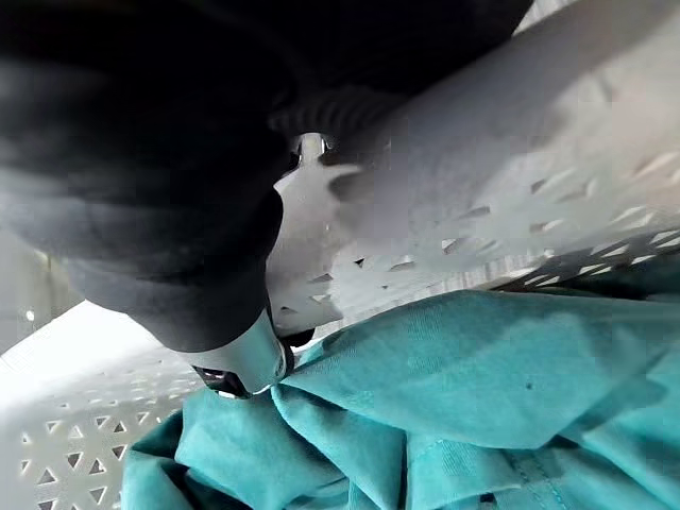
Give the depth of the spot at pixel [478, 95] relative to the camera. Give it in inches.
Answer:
1.9 inches
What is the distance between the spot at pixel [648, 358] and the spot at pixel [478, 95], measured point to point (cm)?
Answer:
9.2 centimetres
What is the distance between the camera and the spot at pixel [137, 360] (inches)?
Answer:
4.0 inches
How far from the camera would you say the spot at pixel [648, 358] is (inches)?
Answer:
3.4 inches
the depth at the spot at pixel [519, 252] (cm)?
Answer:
8.3 centimetres
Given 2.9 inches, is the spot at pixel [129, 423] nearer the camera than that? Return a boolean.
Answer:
False
